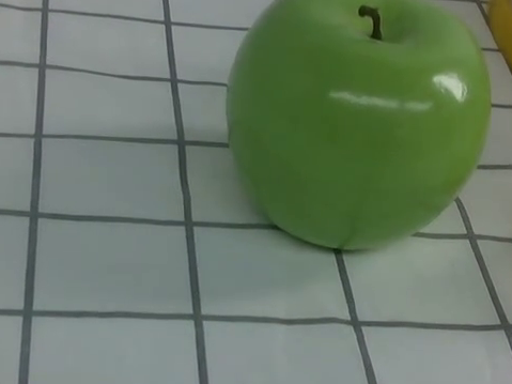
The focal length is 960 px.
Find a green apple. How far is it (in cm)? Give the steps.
Position in the image: (358, 81)
Endpoints: (230, 75), (478, 157)
Size in pixels = √((478 - 230)² + (157 - 75)²) = 261 px
True size ≈ 7.6 cm
Distance from the camera = focal length × true size / size in pixels = 960 × 7.6 / 261 = 28.0 cm
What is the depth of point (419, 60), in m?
0.264
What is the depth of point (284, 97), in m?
0.267
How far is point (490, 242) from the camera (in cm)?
32.0
